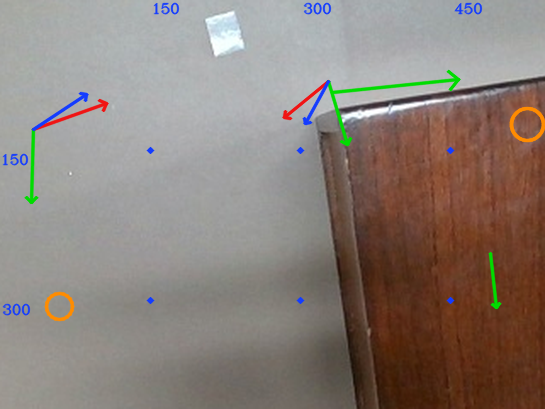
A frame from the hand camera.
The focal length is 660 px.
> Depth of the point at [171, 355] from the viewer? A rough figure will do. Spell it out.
five hundred forty-nine millimetres
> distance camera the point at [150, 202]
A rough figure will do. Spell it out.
five hundred thirty-six millimetres
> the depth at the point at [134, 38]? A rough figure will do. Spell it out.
five hundred twenty-three millimetres
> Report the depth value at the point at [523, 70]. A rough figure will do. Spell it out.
five hundred twenty-seven millimetres
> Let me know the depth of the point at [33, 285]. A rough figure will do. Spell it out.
five hundred forty-three millimetres
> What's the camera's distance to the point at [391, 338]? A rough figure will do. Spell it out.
three hundred thirty-five millimetres
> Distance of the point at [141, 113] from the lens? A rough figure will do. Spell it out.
five hundred twenty-nine millimetres
